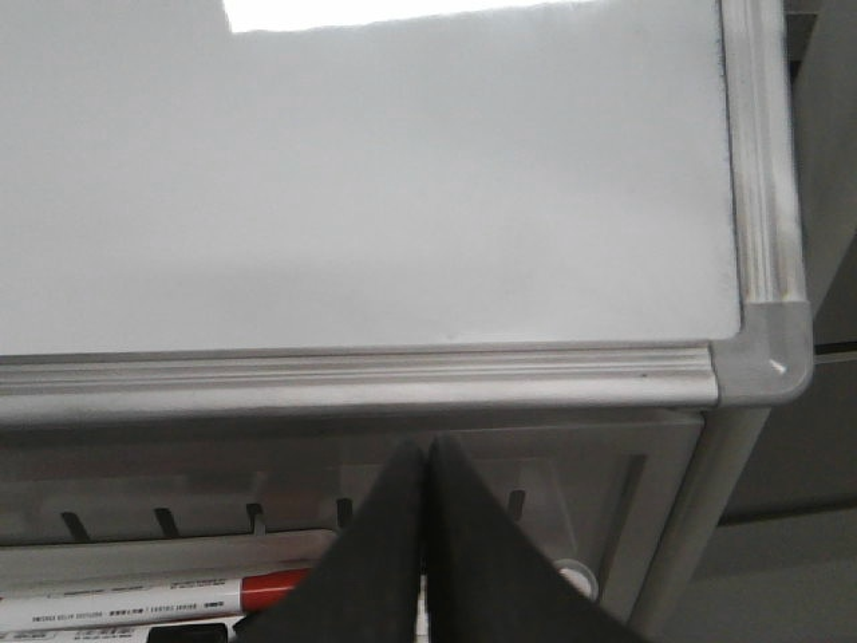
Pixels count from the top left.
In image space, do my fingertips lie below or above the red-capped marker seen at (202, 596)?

Above.

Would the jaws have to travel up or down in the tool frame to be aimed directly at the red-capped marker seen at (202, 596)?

Down.

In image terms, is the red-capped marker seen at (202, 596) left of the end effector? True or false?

True.

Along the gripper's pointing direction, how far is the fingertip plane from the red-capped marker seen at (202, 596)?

About 13.0 centimeters.

